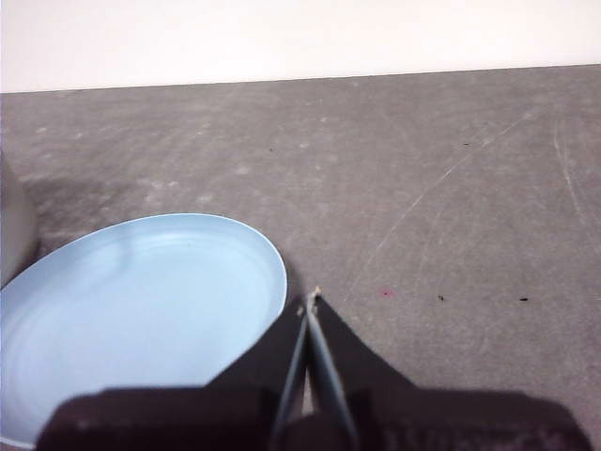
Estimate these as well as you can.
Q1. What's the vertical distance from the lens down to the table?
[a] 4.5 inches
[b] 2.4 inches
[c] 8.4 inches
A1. c

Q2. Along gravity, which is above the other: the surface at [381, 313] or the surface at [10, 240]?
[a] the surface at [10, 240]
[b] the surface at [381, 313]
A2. a

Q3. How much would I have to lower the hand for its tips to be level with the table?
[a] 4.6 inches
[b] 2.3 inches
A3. a

